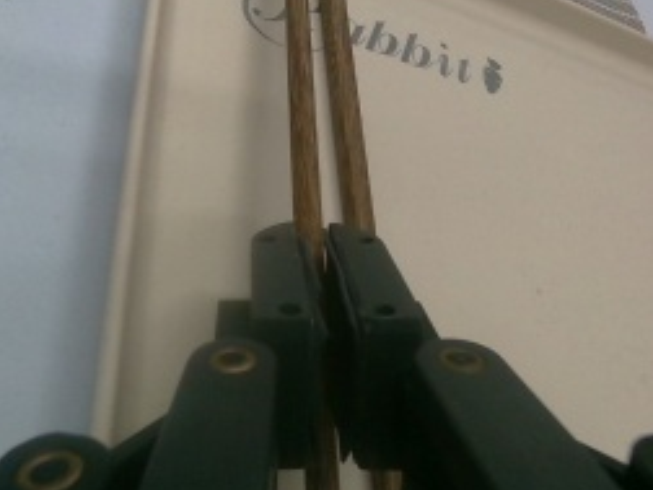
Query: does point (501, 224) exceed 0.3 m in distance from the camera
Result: No
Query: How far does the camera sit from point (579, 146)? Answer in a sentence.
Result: It's roughly 0.219 m from the lens.
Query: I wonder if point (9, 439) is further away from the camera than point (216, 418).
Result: Yes
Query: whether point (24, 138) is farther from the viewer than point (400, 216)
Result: No
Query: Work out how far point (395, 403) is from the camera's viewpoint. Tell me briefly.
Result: Maybe 0.079 m.
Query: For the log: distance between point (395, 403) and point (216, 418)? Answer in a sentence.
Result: My estimate is 0.029 m.
